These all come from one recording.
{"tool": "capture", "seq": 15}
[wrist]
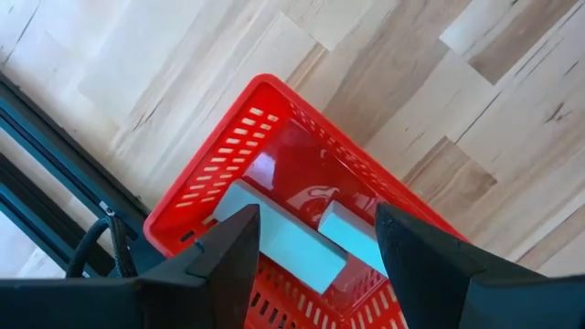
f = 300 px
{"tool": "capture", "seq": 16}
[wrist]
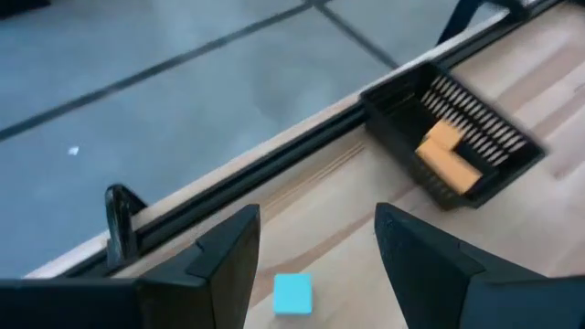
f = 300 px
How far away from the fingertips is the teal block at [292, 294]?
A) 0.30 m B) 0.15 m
B) 0.15 m
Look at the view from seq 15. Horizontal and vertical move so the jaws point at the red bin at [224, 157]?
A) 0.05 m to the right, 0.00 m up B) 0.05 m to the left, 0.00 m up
B) 0.05 m to the left, 0.00 m up
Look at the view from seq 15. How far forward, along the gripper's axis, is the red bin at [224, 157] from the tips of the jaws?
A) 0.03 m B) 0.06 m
B) 0.06 m
